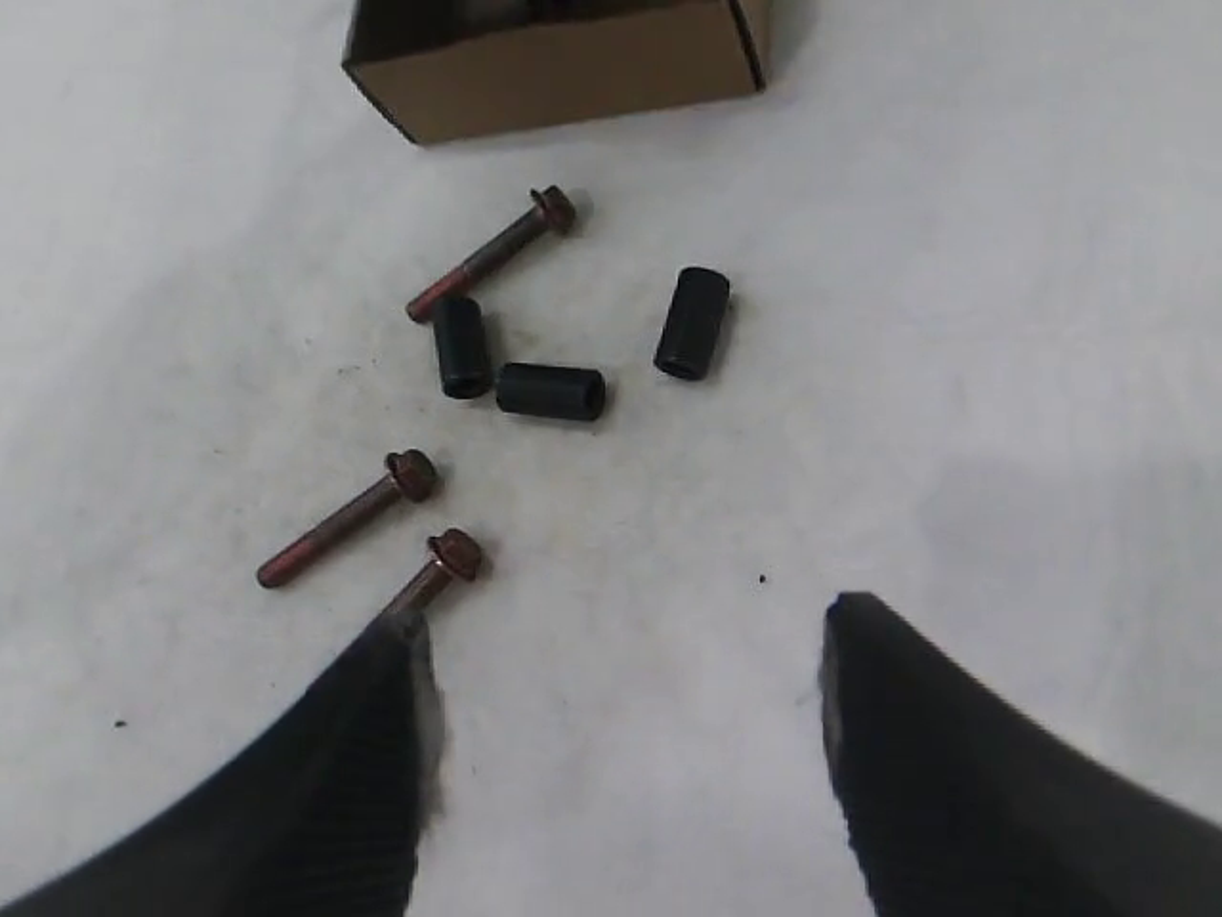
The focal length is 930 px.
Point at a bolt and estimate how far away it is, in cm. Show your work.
Pixel: (409, 478)
Edge pixels: (285, 583), (427, 458)
Span in pixels = sqrt((427 - 285)^2 + (583 - 458)^2) = 189 px
Physical span: about 7.1 cm
Depth = focal length * physical span / span in pixels = 930 * 7.1 / 189 = 34.9 cm
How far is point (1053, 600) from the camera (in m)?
0.253
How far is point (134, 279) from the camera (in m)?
0.436
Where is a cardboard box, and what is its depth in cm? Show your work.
Pixel: (621, 56)
Edge pixels: (348, 72), (764, 72)
Span in pixels = 764 - 348 = 416 px
Physical span: about 16.1 cm
Depth = focal length * physical span / span in pixels = 930 * 16.1 / 416 = 36.0 cm
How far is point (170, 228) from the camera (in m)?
0.441
